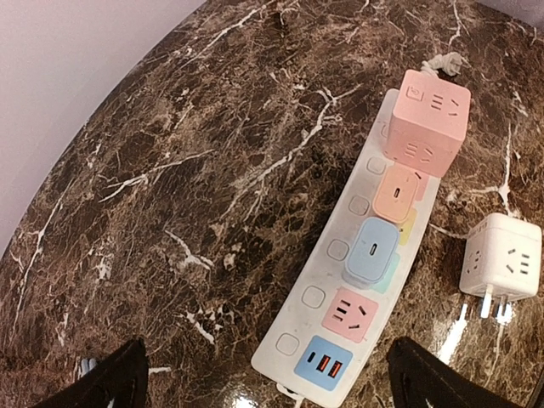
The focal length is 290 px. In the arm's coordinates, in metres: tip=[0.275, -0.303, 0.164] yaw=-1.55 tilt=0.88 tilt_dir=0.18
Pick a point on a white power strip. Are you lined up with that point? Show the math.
White power strip: pixel (314, 350)
Spot straight below the gripper: (302, 346)
Error right in the picture ≈ 0.009 m
Error up in the picture ≈ -0.004 m
Picture right, in the arm's axes = (cos(yaw), sin(yaw)) = (cos(-1.55), sin(-1.55)) = (0.021, -1.000)
Picture up, in the arm's axes = (-sin(yaw), cos(yaw)) = (1.000, 0.021)
Move = error right · picture right + error up · picture up = 0.009 · (0.021, -1.000) + (-0.004) · (1.000, 0.021) = (-0.004, -0.009) m
New position = tip + move = (0.275, -0.303) + (-0.004, -0.009) = (0.271, -0.312) m
Length of the move = √((-0.004)² + (-0.009)²) = 0.010 m
Lined up (within 0.02 m)? 0.010 < 0.02, so yes
